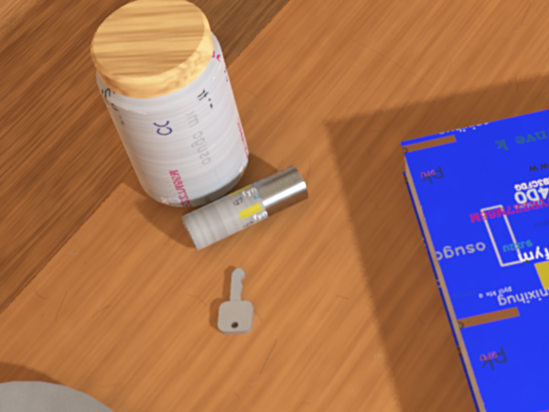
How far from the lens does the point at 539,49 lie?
58.4 centimetres

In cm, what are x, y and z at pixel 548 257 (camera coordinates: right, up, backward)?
(13.5, -2.5, -46.7)

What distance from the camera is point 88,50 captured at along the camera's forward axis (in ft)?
3.293

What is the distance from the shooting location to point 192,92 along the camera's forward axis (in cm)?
48.0

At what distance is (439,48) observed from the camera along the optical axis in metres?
0.598

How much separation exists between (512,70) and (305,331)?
0.214m

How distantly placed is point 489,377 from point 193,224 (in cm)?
18.0

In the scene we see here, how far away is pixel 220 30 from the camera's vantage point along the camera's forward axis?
189.5cm

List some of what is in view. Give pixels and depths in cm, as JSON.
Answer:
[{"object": "key", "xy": [236, 309], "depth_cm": 50.5}, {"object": "jar", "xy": [170, 100], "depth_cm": 47.8}, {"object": "battery", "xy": [245, 207], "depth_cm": 52.4}]

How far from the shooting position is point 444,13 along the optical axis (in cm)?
61.5

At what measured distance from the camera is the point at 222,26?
1.901 meters

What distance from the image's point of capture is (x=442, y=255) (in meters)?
0.476

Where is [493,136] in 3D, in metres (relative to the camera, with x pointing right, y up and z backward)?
(0.119, 0.038, -0.515)
